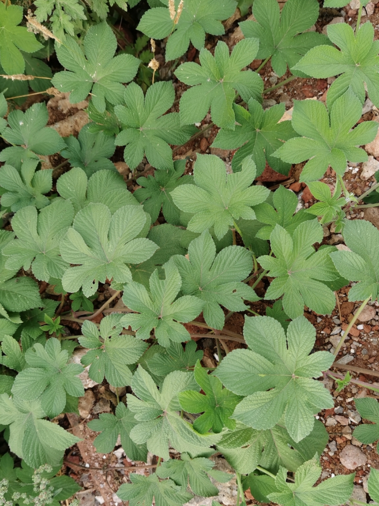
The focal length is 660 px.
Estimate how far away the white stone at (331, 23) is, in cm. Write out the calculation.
Opposite edges: (322, 32), (343, 17)
Actual size ≈ 2.5 cm
Size in pixels = √((343 − 322)² + (32 − 17)²) = 26 px
Distance from the camera = focal length × actual size / size in pixels = 660 × 2.5 / 26 = 63.5 cm
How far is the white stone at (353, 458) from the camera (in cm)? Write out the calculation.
Opposite edges: (345, 445), (364, 464)
Actual size ≈ 2.4 cm
Size in pixels = √((364 − 345)² + (464 − 445)²) = 27 px
Distance from the camera = focal length × actual size / size in pixels = 660 × 2.4 / 27 = 58.7 cm
